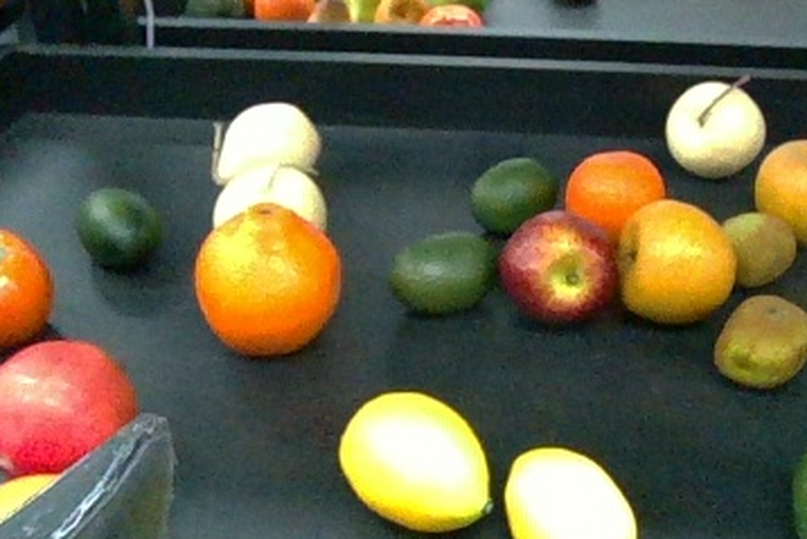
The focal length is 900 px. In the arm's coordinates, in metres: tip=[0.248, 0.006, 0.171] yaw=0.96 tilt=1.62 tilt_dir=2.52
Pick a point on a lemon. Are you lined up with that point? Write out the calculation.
Lemon: at (411, 454)
Where the gripper would land if lowered vertically: below the image
Error right in the image ≈ -0.049 m
Error up in the image ≈ 0.302 m
Image right, in the arm's axes = (cos(yaw), sin(yaw)) = (cos(0.96), sin(0.96)) = (0.574, 0.819)
Image up, in the arm's axes = (-sin(yaw), cos(yaw)) = (-0.819, 0.574)
Move = error right × image right + error up × image up = -0.049 × (0.574, 0.819) + 0.302 × (-0.819, 0.574) = (-0.275, 0.133) m
New position = tip + move = (0.248, 0.006) + (-0.275, 0.133) = (-0.027, 0.139) m
Length of the move = √((-0.275)² + 0.133²) = 0.305 m
Lined up (within 0.02 m)? 0.305 ≥ 0.02, so no
